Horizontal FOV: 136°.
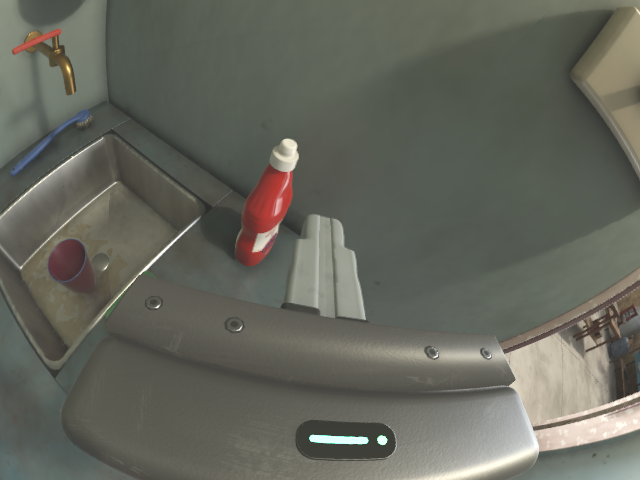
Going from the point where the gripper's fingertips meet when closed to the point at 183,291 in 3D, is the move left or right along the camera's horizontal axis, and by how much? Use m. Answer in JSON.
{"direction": "left", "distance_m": 0.034}

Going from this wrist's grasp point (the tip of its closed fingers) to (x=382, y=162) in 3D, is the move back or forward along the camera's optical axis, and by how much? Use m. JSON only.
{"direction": "forward", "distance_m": 0.188}

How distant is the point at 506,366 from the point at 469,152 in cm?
28.3

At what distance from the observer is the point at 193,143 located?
1.575 feet

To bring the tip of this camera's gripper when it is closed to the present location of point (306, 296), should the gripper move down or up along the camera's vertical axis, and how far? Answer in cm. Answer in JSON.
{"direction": "down", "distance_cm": 2.4}

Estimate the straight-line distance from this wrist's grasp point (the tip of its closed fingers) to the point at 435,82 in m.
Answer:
0.228

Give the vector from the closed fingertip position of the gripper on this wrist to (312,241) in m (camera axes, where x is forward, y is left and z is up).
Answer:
(-0.032, 0.004, -0.005)

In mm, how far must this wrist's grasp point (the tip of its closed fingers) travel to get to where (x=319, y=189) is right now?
278

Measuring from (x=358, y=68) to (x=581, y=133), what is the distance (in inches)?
10.80

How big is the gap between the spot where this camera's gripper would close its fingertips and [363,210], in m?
0.267

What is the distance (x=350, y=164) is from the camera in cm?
36.5

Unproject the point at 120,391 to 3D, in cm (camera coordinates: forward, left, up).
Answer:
(3.4, 3.6, -2.7)

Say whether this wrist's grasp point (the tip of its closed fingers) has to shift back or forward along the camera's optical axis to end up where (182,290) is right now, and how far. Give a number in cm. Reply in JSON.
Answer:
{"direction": "back", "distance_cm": 9.2}

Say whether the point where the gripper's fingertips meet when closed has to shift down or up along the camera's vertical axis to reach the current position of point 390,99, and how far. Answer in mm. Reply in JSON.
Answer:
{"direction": "up", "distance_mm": 160}

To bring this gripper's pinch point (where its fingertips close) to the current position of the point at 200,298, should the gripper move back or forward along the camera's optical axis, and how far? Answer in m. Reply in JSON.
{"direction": "back", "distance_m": 0.092}

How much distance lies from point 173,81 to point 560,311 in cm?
82.2

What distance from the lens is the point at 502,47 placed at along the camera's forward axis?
0.179 meters

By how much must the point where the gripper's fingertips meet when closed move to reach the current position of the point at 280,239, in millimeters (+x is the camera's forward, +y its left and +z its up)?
(327, 71, -4)

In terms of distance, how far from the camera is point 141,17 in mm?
310

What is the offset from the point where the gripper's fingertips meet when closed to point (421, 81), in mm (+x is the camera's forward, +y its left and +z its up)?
(96, -112, 171)
